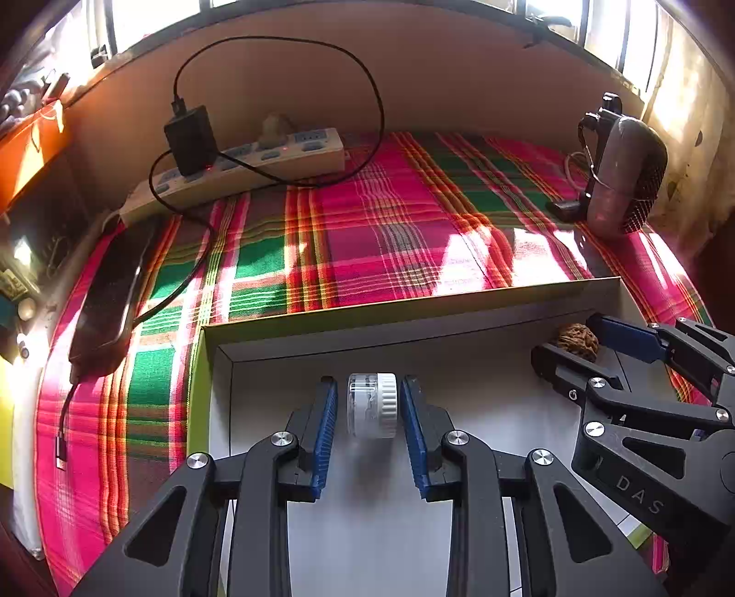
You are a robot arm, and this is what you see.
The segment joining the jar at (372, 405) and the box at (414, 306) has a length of 45 mm.
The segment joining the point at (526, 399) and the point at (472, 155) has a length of 286 mm.
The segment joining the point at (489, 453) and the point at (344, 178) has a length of 241 mm.
